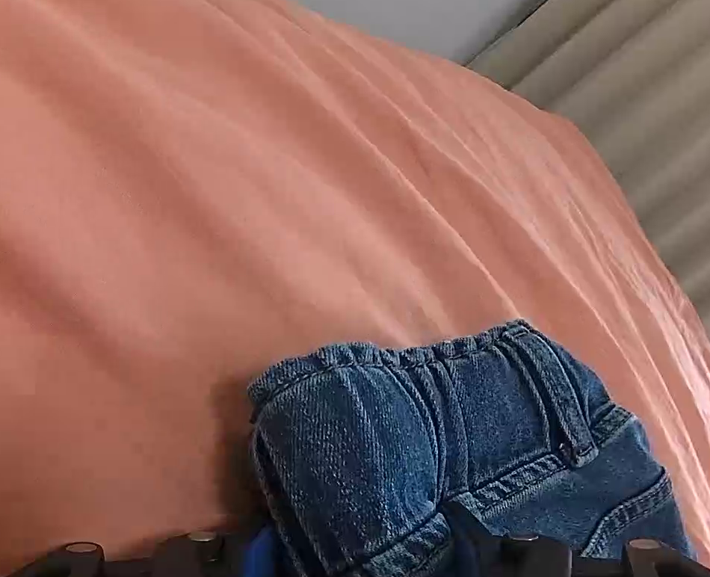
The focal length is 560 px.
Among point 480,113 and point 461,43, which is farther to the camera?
point 461,43

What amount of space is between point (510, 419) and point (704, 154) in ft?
5.120

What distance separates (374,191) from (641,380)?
0.245 metres

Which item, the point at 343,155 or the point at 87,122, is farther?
the point at 343,155

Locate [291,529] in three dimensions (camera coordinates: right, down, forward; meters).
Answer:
(-0.014, 0.053, 0.118)

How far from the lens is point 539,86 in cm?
156.5

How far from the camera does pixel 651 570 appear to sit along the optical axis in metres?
0.075

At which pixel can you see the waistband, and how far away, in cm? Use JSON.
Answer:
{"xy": [433, 389], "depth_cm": 14.7}

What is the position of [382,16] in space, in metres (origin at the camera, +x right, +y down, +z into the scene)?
(0.060, -0.637, 1.205)

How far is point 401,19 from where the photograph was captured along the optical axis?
126.7cm

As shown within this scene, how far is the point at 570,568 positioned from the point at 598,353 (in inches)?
9.64

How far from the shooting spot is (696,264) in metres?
1.390

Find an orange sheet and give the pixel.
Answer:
(58, 217)

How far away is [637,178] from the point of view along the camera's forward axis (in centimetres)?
145.5

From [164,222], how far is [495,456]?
110 mm

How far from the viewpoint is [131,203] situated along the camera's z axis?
0.141 metres

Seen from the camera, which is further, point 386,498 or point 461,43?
point 461,43

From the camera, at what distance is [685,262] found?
140.8 cm

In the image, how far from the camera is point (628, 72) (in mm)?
1425
